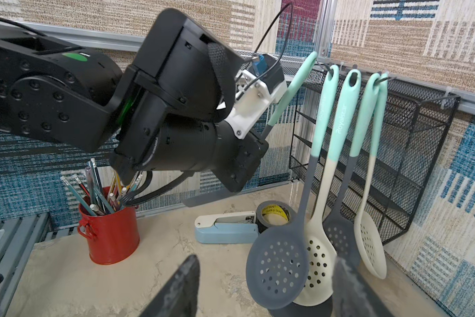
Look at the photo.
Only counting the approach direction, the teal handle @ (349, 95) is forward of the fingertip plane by 20.3 centimeters.
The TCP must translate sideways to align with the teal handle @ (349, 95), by 9.5 centimeters to the right.
